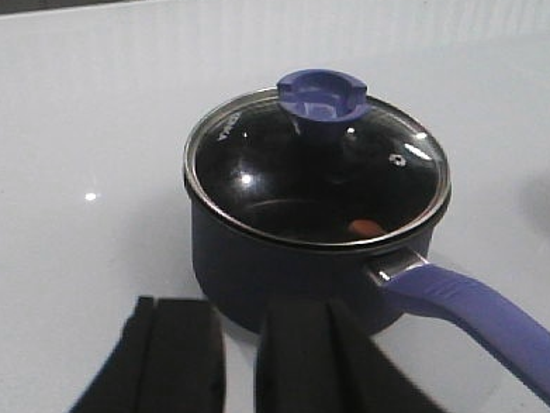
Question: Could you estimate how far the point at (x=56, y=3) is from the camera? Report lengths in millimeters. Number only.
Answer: 1115

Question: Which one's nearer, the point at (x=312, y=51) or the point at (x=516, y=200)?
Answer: point at (x=516, y=200)

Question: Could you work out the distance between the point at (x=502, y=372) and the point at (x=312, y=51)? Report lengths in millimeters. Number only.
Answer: 480

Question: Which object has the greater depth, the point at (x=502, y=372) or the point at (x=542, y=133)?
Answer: point at (x=542, y=133)

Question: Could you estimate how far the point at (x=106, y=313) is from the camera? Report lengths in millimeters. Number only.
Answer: 454

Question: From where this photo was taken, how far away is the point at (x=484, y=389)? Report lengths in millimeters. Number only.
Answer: 424

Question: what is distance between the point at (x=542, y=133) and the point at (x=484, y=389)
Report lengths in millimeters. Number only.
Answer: 335

